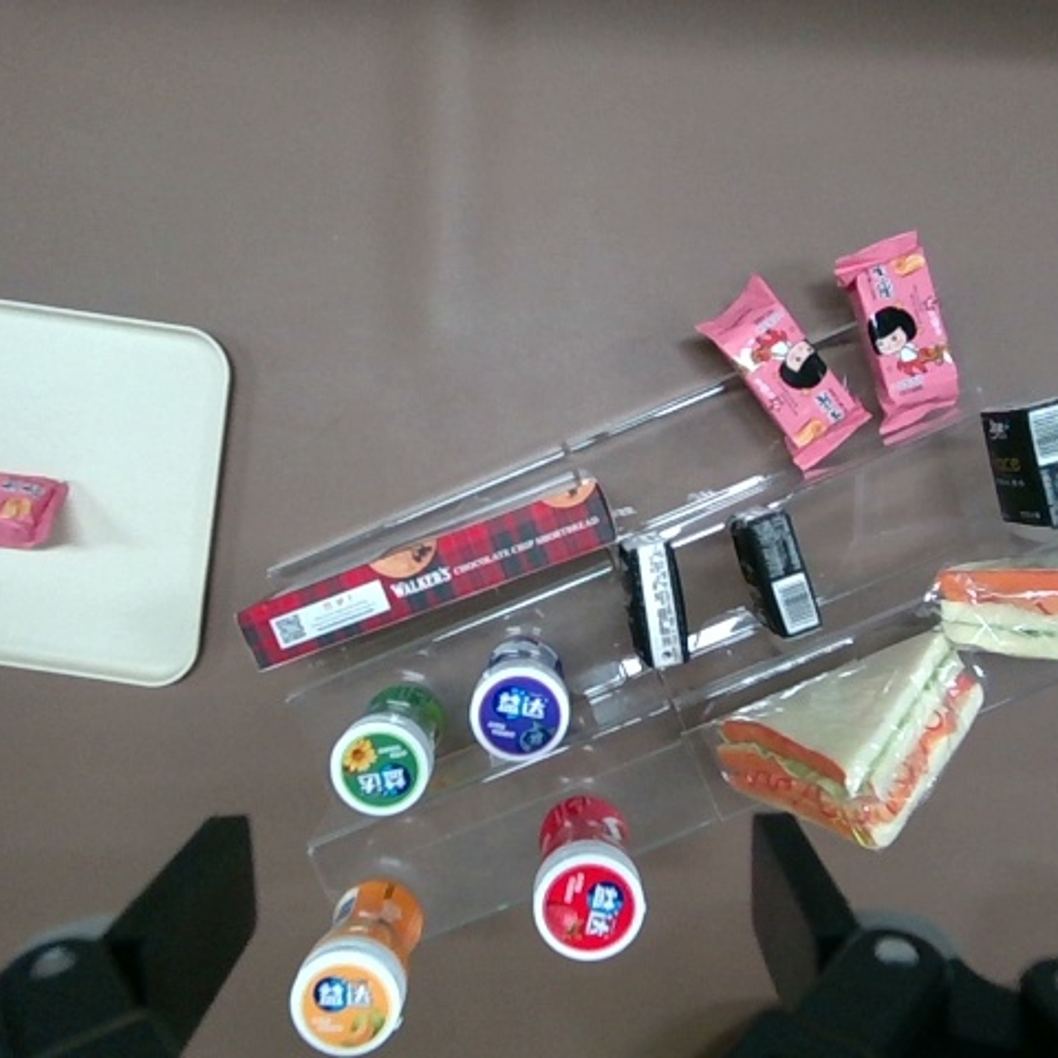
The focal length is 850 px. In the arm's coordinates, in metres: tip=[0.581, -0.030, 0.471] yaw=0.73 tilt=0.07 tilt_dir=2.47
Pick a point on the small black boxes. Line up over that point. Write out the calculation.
Small black boxes: at (1034, 461)
Where the gripper would land: (560, 565)
Offset right in the picture ≈ 0.278 m
Offset up in the picture ≈ 0.066 m
Picture right, in the arm's axes = (cos(yaw), sin(yaw)) = (cos(0.73), sin(0.73)) = (0.745, 0.667)
Picture up, in the arm's axes = (-sin(yaw), cos(yaw)) = (-0.667, 0.745)
Move = offset right * picture right + offset up * picture up = 0.278 * (0.745, 0.667) + 0.066 * (-0.667, 0.745) = (0.163, 0.235) m
New position = tip + move = (0.581, -0.030) + (0.163, 0.235) = (0.744, 0.205) m
Length of the move = sqrt(0.163^2 + 0.235^2) = 0.286 m
Lined up to begin with (within 0.02 m)? 0.286 >= 0.02, so no
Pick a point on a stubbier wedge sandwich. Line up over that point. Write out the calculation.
Stubbier wedge sandwich: at (854, 746)
Where the gripper would land: (560, 565)
Offset right in the picture ≈ 0.141 m
Offset up in the picture ≈ -0.066 m
Picture right, in the arm's axes = (cos(yaw), sin(yaw)) = (cos(0.73), sin(0.73)) = (0.745, 0.667)
Picture up, in the arm's axes = (-sin(yaw), cos(yaw)) = (-0.667, 0.745)
Move = offset right * picture right + offset up * picture up = 0.141 * (0.745, 0.667) + (-0.066) * (-0.667, 0.745) = (0.149, 0.045) m
New position = tip + move = (0.581, -0.030) + (0.149, 0.045) = (0.730, 0.015) m
Length of the move = sqrt(0.149^2 + 0.045^2) = 0.156 m
Lined up to begin with (within 0.02 m)? 0.156 >= 0.02, so no
